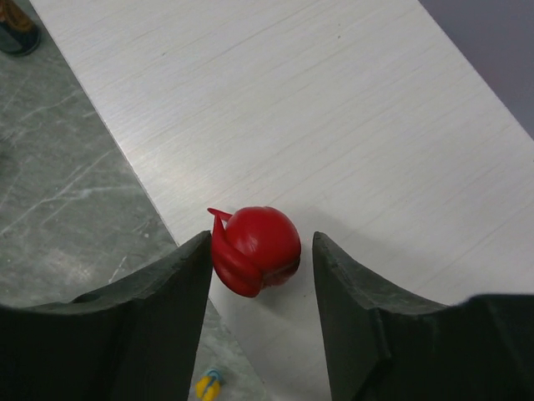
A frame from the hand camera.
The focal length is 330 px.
Prompt: Gripper needs to go left or right to reach the yellow toy?
Response: left

